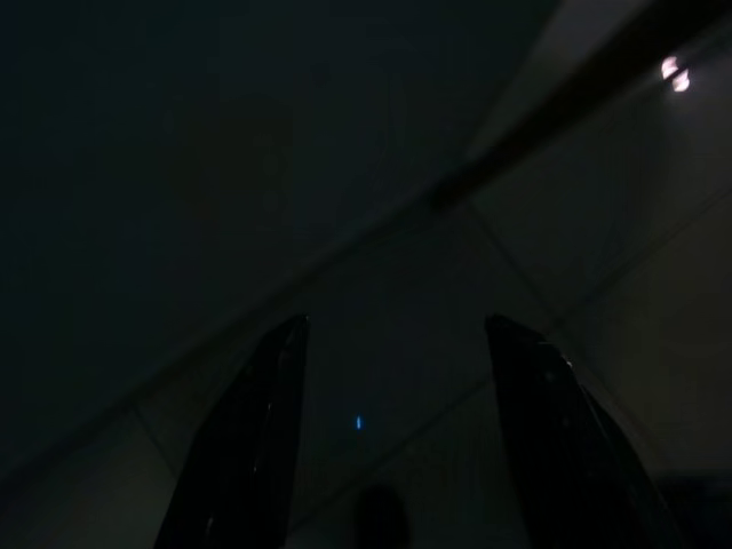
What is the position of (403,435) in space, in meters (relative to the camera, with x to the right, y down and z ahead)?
(0.046, 0.210, 0.608)

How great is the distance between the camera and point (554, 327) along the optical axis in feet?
2.174

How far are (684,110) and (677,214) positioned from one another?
0.183 m

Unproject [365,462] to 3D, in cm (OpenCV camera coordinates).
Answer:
(-0.4, 24.3, 59.9)

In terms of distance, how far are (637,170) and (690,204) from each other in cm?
10.4

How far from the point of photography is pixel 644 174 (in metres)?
0.741

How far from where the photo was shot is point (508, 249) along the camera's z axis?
2.200ft

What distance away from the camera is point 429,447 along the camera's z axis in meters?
0.609

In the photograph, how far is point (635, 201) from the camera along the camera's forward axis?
0.733 meters

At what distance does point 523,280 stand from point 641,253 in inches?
8.61

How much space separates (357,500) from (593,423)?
58.5 centimetres

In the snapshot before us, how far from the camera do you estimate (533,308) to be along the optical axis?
2.171 ft

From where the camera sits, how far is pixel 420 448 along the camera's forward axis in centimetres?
60.8

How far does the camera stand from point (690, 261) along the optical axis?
2.401 feet

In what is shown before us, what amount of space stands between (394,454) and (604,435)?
0.572 meters

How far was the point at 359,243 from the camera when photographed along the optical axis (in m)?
0.638

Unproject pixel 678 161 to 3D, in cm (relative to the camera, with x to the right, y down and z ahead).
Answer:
(51.4, -19.2, 75.0)

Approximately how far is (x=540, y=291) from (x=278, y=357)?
639mm
